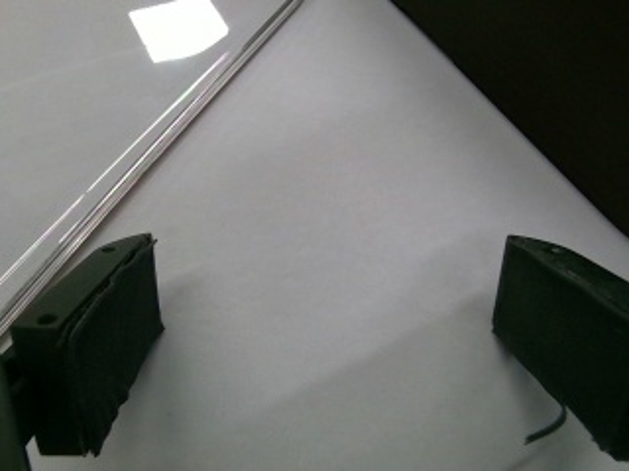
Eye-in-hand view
pixel column 291, row 242 distance from lens (inches):
4.5
camera distance difference pixel column 46, row 277 vs pixel column 140, row 261 (inches):
1.0
depth reading for pixel column 565, row 97 (inches):
4.5
